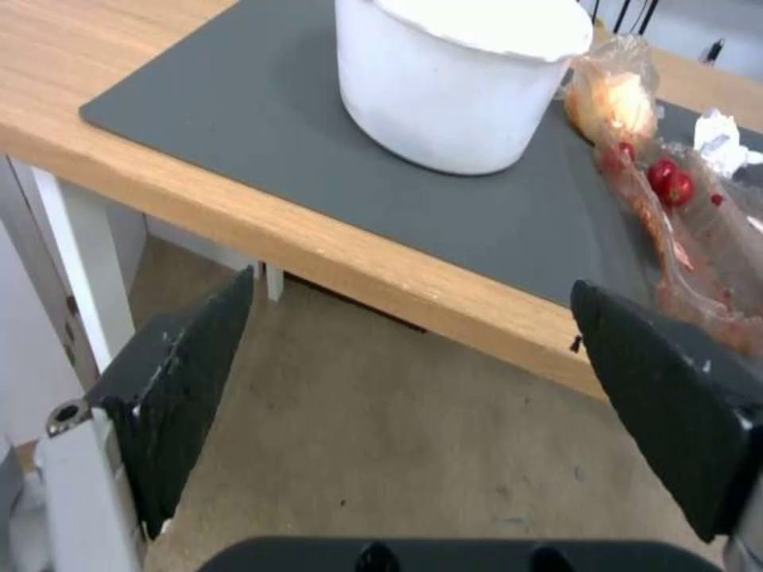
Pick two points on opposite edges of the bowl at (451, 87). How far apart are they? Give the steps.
True span: about 17.8 cm
Edges: (338, 87), (558, 87)
Span in pixels = 558 - 338 = 220 px
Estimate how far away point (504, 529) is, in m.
0.946
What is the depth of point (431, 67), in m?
0.262
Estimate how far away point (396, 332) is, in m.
1.241
